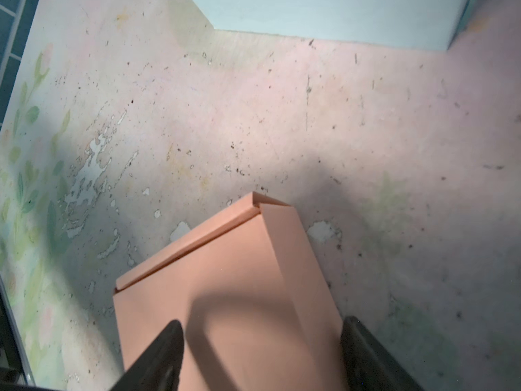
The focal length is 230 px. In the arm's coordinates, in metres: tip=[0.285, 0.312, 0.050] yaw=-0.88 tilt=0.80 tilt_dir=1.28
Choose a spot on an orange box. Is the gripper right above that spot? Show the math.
Orange box: pixel (236, 279)
Where the gripper would land: (256, 331)
Error right in the image ≈ -0.003 m
Error up in the image ≈ 0.020 m
Image right, in the arm's axes = (cos(yaw), sin(yaw)) = (cos(-0.88), sin(-0.88)) = (0.637, -0.771)
Image up, in the arm's axes = (-sin(yaw), cos(yaw)) = (0.771, 0.637)
Move = error right × image right + error up × image up = -0.003 × (0.637, -0.771) + 0.020 × (0.771, 0.637) = (0.014, 0.015) m
Goal = tip + move = (0.285, 0.312) + (0.014, 0.015) = (0.299, 0.327) m
Distance to move = √(0.014² + 0.015²) = 0.021 m
Lined up (within 0.02 m)? 0.021 ≥ 0.02, so no
